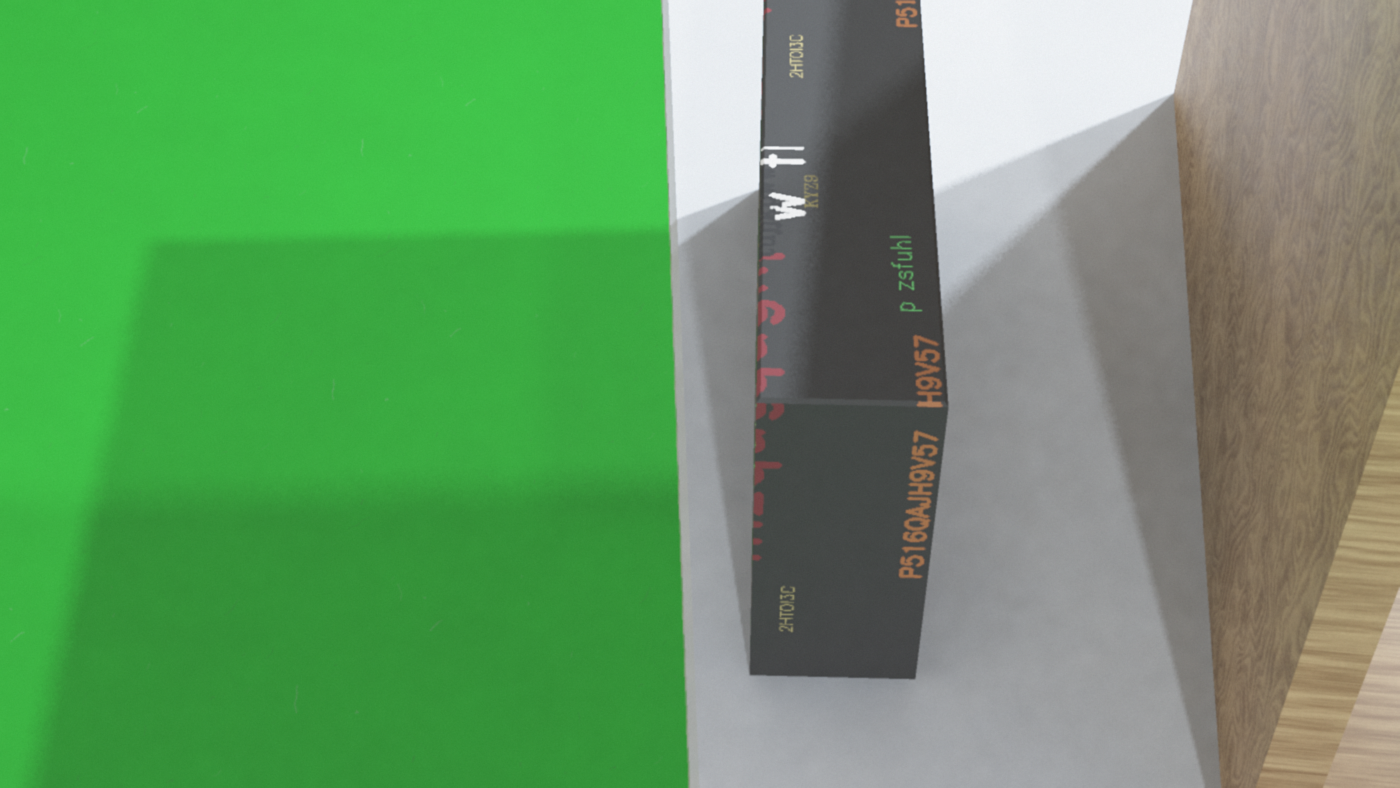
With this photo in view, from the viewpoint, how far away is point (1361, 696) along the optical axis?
1.517 feet

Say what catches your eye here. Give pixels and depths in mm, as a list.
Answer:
- box (845,343): 426 mm

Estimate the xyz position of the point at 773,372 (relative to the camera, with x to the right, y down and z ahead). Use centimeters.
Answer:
(1.5, -0.4, 42.0)

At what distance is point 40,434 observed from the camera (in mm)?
1394

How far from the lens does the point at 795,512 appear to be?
17.30 inches

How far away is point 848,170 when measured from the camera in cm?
46.3

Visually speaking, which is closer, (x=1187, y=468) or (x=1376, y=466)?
(x=1376, y=466)

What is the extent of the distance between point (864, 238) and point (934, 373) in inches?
1.64

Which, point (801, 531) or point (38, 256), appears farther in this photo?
point (38, 256)

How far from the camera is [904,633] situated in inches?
18.44

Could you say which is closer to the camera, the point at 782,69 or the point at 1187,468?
the point at 782,69

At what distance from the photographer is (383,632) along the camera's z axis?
1.28 meters

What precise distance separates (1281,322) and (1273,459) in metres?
0.03

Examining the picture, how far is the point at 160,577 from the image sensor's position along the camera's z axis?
131.1 cm

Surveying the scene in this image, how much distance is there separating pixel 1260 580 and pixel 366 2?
1393mm

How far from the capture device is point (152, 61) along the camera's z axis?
1671 mm

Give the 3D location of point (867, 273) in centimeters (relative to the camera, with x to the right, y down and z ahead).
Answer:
(3.5, -2.5, 44.0)

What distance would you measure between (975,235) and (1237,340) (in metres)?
0.12
